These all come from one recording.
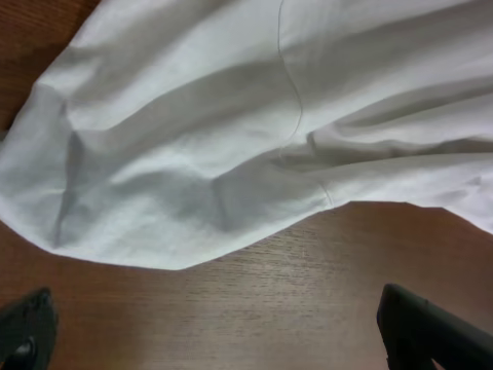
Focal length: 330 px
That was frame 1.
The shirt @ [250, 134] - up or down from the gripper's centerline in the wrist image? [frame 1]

up

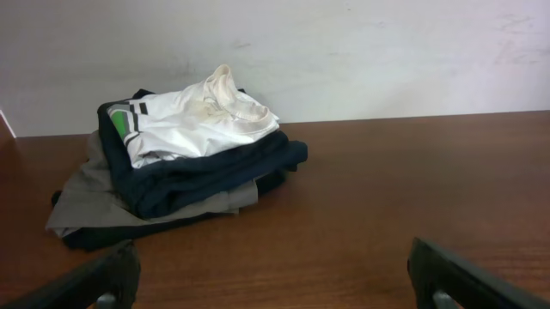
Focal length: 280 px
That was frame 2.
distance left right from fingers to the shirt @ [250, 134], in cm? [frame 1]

right by 1.7

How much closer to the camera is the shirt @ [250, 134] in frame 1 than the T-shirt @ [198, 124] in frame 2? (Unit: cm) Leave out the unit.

22.6

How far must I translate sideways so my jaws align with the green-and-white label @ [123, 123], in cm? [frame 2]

left by 21.8

